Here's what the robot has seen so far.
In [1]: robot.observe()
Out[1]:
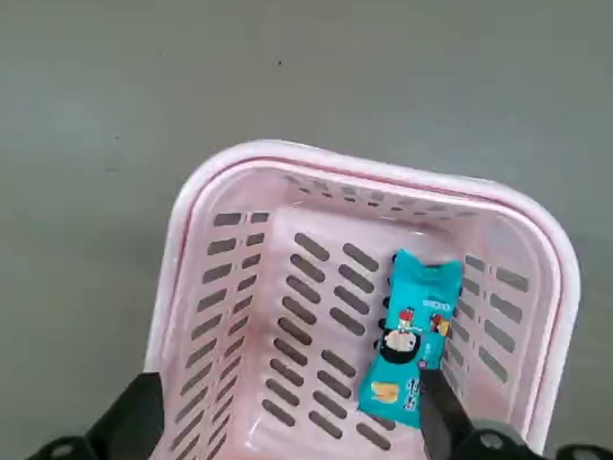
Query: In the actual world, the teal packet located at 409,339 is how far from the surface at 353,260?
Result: 77 millimetres
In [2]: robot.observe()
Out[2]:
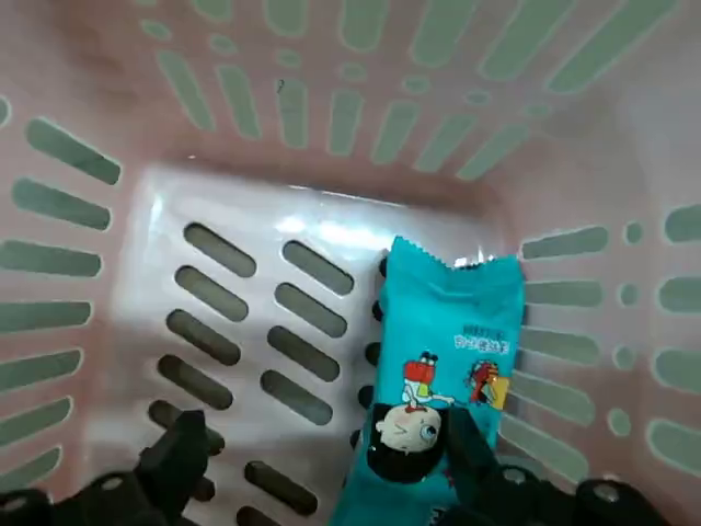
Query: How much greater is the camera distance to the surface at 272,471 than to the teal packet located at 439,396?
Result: 27 millimetres
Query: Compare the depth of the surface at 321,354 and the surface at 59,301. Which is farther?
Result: The surface at 321,354
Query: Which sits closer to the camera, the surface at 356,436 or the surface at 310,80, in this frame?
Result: The surface at 310,80
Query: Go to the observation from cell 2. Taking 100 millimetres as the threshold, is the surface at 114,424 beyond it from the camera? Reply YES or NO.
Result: YES
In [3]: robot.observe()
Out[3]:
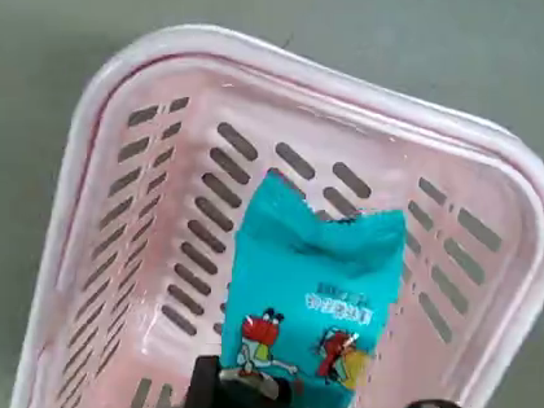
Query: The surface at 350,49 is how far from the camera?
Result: 321 millimetres
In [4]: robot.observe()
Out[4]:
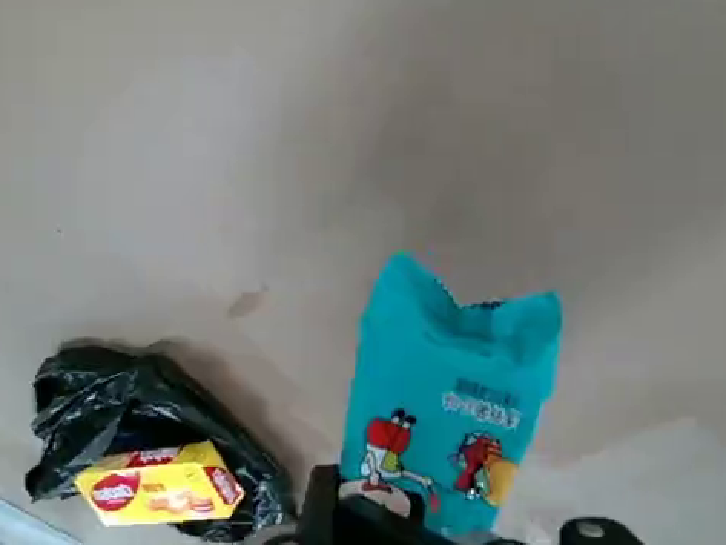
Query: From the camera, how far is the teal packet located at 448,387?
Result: 135 millimetres
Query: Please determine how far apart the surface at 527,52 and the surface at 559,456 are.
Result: 447 millimetres
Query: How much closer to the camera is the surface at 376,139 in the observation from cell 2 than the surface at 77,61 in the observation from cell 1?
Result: 238 millimetres
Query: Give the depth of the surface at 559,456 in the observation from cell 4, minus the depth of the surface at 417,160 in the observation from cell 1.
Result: 302 millimetres
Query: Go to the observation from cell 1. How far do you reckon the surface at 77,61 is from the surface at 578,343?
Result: 483 millimetres
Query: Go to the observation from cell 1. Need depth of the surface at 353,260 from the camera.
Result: 359 millimetres
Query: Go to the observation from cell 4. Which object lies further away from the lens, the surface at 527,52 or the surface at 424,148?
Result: The surface at 424,148
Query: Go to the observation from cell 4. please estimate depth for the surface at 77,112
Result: 520 millimetres
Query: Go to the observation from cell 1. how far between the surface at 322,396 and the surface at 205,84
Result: 281 millimetres
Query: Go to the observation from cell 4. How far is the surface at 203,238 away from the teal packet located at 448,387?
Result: 477 millimetres
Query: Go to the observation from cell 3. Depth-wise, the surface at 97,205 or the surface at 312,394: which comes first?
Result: The surface at 312,394
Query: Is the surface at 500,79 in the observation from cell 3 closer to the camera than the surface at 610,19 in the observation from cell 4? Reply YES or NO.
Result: YES
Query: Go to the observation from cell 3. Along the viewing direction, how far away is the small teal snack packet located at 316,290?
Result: 138 millimetres
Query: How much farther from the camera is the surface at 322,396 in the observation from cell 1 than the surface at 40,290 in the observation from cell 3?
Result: 163 millimetres
